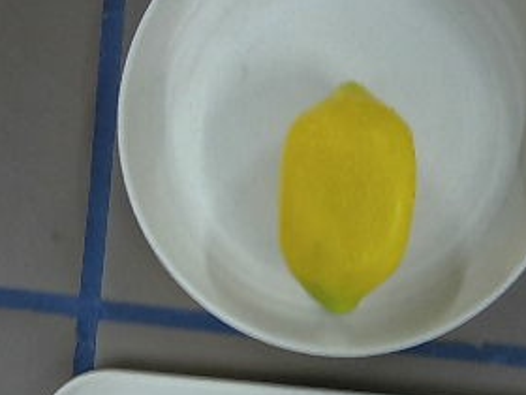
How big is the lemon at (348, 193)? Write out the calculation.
Physical span ≈ 9.7 cm
Edges: (348, 83), (348, 311)
Span in the image = 311 - 83 = 228 px
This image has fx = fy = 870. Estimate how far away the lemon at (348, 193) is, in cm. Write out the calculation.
Depth = focal length × physical span / span in the image = 870 × 9.7 / 228 = 37.0 cm
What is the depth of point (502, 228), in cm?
39.4
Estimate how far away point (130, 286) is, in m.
0.41
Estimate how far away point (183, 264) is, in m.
0.39
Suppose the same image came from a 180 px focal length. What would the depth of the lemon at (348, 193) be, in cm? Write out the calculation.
Depth = focal length × physical span / span in the image = 180 × 9.7 / 228 = 7.7 cm
